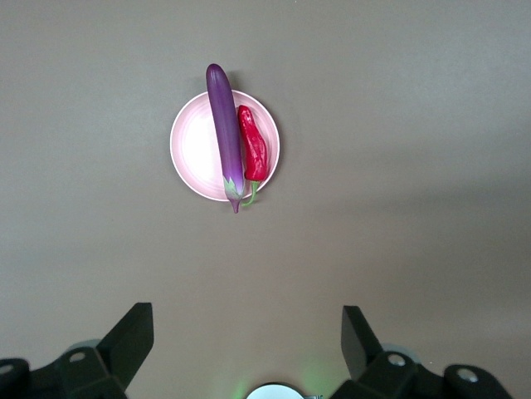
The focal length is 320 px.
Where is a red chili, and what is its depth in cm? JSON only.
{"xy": [253, 140], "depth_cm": 55.1}
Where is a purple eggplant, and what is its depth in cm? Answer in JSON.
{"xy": [218, 86], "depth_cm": 51.6}
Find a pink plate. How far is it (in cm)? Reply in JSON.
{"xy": [194, 150], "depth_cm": 59.8}
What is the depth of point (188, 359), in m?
0.708
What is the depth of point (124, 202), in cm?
63.6
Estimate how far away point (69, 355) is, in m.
0.104
